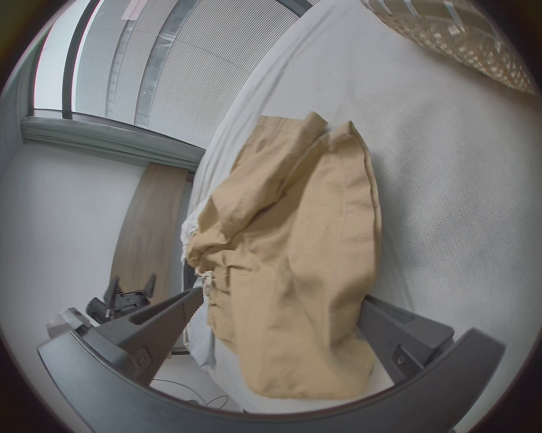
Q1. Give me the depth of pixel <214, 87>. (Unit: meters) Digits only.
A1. 0.806

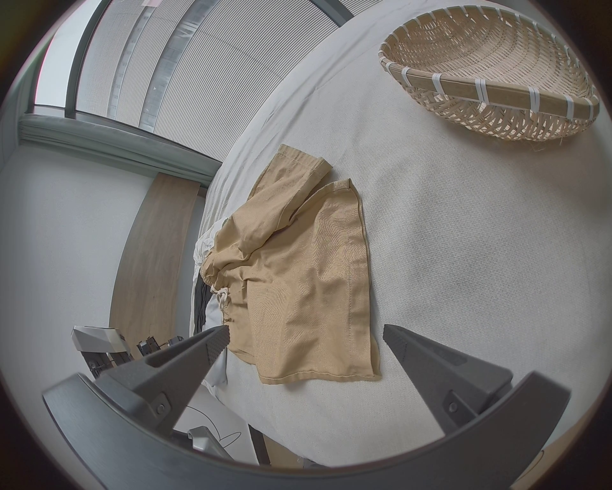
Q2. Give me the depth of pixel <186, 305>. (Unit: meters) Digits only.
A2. 0.839

